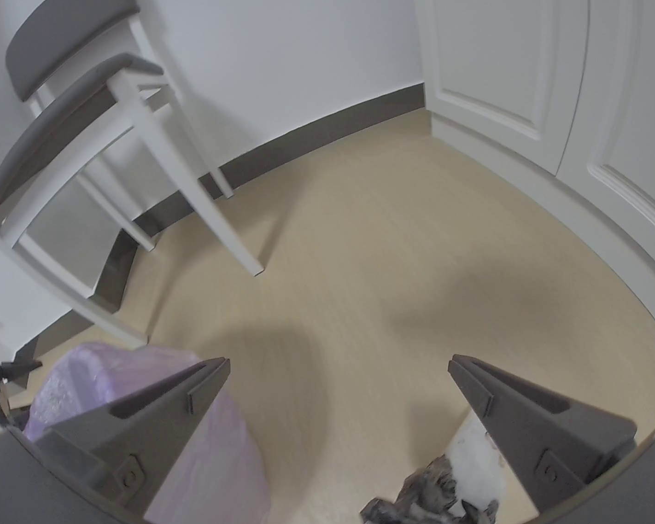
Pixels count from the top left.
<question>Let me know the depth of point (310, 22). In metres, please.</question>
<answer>Around 0.464 metres.</answer>
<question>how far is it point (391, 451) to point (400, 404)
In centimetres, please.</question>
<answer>6.3 centimetres</answer>
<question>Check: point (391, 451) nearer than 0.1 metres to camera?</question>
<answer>No</answer>
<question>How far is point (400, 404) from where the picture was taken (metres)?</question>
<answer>The camera is 0.285 metres from point (400, 404).</answer>
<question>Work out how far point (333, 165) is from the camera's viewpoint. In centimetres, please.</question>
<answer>The camera is 65.9 centimetres from point (333, 165).</answer>
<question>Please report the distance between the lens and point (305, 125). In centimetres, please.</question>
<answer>Close to 68.6 centimetres.</answer>
